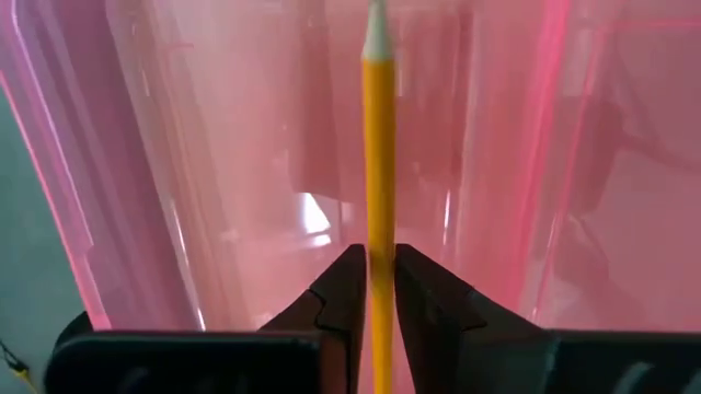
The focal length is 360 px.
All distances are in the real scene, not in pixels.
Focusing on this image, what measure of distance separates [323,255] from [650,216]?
0.368 ft

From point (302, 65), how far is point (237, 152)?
0.04 metres

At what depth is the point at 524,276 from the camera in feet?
0.42

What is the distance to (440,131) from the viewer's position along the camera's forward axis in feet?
0.36

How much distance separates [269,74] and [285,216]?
53mm

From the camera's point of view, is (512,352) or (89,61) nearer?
(512,352)

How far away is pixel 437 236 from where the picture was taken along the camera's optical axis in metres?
0.12

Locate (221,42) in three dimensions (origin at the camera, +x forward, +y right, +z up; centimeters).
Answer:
(12.1, -4.5, 5.4)

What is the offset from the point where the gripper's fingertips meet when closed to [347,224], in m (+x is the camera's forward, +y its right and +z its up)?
(0.021, -0.012, 0.010)

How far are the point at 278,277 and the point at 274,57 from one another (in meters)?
0.09

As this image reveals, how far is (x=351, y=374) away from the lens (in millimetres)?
67

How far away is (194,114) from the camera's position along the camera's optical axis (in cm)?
13.1

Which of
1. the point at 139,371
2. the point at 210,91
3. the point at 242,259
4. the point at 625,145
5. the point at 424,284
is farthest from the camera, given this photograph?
the point at 242,259

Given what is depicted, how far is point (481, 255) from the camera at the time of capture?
12.3 cm

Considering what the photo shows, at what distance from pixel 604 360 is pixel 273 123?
0.11 metres

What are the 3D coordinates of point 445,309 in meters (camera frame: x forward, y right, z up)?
(0.066, 0.017, -0.020)

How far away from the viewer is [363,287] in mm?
84

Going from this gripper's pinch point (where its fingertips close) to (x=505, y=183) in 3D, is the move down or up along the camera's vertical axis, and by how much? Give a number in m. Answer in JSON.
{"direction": "up", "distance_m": 0.024}

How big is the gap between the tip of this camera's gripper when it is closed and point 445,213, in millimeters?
28

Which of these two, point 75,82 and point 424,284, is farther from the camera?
point 75,82

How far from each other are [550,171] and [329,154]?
7.3 centimetres

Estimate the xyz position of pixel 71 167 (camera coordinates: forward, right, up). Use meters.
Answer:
(0.132, -0.105, 0.012)

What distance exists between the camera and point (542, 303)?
13.2 cm

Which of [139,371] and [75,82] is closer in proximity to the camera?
[139,371]

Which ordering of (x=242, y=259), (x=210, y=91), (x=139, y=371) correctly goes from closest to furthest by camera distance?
(x=139, y=371) → (x=210, y=91) → (x=242, y=259)

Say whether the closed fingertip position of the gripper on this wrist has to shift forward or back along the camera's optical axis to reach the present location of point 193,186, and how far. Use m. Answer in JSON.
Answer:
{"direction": "forward", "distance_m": 0.031}

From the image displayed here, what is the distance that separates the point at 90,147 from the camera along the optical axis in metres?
0.13
